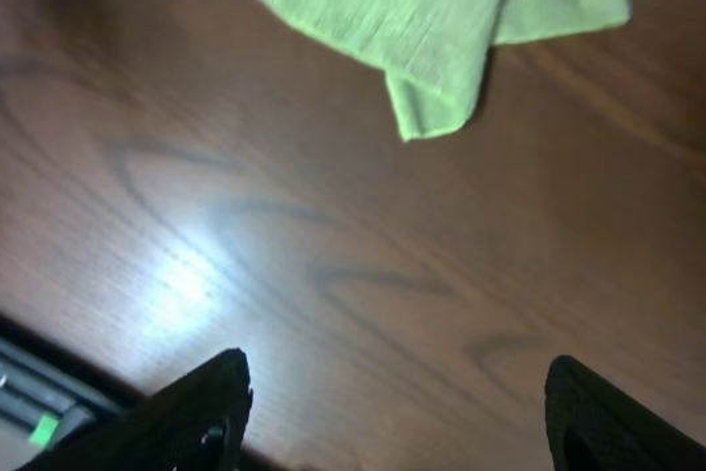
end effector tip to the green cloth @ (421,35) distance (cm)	30.0
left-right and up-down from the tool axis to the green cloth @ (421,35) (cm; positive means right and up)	(1.8, 7.1)
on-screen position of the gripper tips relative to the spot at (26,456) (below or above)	above
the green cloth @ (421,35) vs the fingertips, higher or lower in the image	higher
